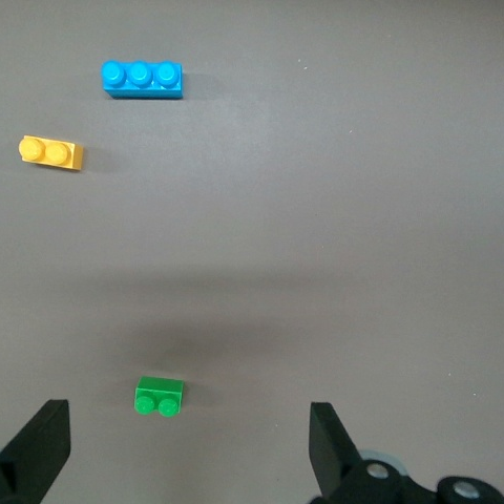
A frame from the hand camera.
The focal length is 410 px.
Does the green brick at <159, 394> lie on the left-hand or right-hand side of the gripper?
Left.
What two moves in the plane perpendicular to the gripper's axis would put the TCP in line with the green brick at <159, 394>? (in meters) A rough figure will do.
Left: 0.07 m and down: 0.16 m.
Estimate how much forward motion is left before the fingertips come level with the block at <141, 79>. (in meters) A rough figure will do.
Approximately 0.33 m.
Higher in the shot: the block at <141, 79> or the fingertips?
The block at <141, 79>.
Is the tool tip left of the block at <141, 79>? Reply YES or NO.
NO.
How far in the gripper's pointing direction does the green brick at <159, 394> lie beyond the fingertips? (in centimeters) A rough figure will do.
Approximately 38 cm.
